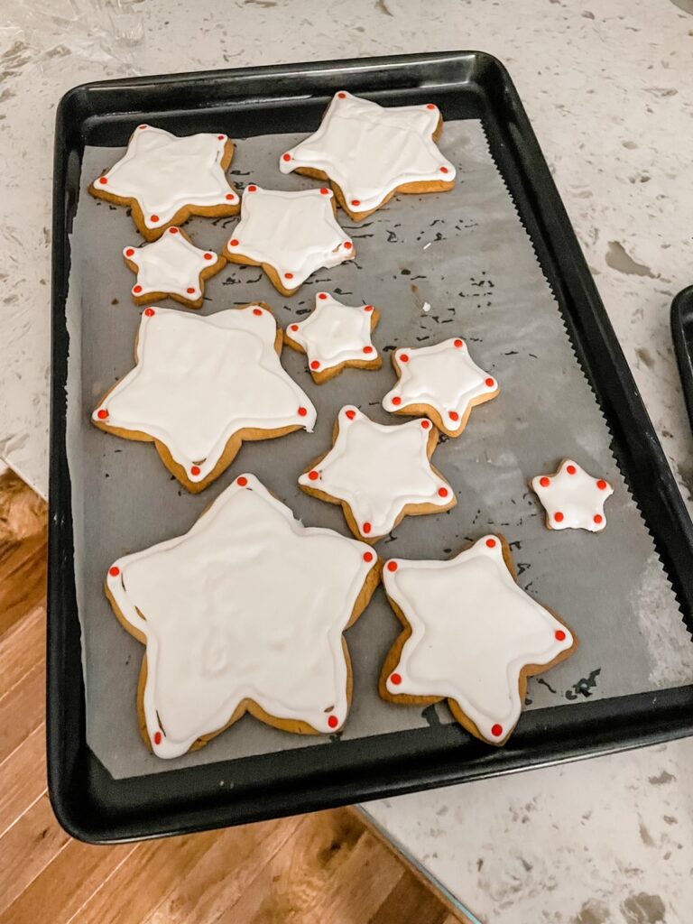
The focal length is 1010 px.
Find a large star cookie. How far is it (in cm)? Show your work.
Pixel: (244, 621)
Edges: (142, 718), (336, 532)
Apparent span = sqrt((336 - 142)^2 + (718 - 532)^2) = 269 px
Physical span ≈ 12.6 cm
Depth = focal length * physical span / apparent span = 1010 * 12.6 / 269 = 47.3 cm
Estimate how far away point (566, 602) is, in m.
0.487
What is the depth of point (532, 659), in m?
0.466
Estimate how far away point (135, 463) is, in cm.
50.9
